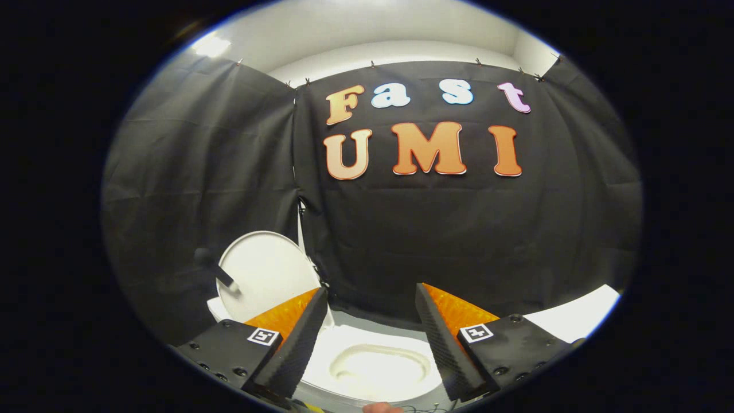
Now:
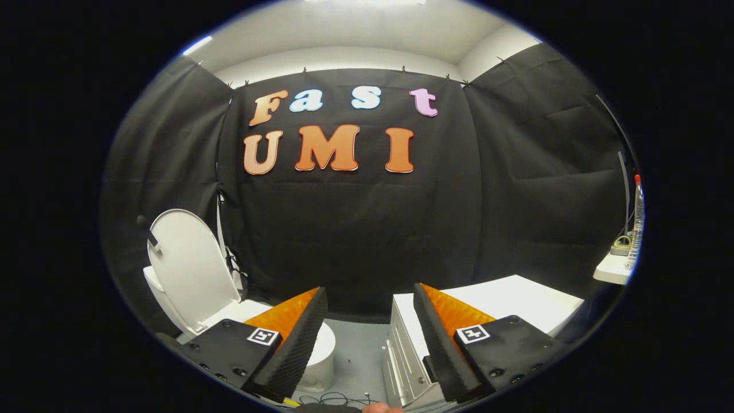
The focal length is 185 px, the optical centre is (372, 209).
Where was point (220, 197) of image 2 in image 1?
[301, 205]
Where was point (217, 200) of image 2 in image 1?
[297, 208]
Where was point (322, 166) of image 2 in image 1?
[426, 170]
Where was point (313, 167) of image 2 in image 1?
[416, 171]
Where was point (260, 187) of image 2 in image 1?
[348, 193]
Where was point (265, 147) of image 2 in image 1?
[353, 148]
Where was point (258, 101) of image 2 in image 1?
[330, 98]
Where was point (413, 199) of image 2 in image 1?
[523, 206]
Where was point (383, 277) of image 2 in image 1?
[487, 291]
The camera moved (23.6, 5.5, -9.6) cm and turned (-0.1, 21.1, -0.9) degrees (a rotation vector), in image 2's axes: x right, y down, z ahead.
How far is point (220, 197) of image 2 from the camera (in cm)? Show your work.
Same point in image 1: (301, 205)
Lens distortion: too large to triangulate
Depth ≈ 110.8 cm
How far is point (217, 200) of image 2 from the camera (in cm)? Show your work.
Same point in image 1: (297, 208)
Lens distortion: too large to triangulate
Depth ≈ 106.7 cm
